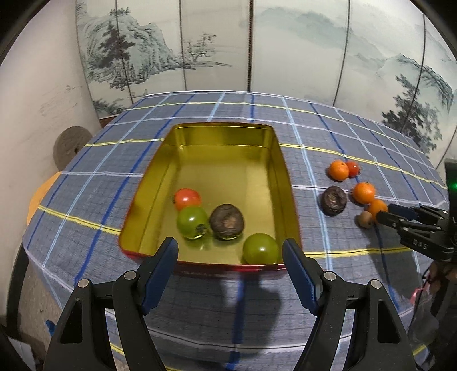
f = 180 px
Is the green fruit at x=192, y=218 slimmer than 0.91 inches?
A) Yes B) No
B)
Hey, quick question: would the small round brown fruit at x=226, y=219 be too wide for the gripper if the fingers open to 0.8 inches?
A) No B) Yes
B)
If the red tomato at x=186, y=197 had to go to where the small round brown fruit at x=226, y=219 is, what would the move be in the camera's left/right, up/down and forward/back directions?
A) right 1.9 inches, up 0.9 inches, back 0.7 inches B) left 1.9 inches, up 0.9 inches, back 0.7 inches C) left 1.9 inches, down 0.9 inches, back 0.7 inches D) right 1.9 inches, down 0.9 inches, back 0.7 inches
D)
